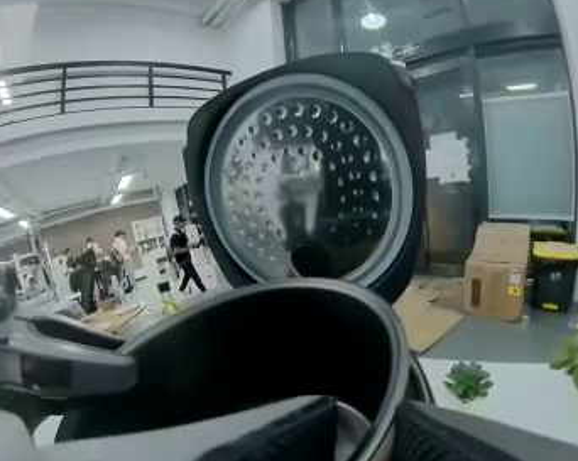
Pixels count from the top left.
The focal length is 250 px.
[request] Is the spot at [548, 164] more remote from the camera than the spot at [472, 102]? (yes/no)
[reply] no
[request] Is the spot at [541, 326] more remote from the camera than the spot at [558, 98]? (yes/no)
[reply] no
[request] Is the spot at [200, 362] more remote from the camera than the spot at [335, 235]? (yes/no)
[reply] no
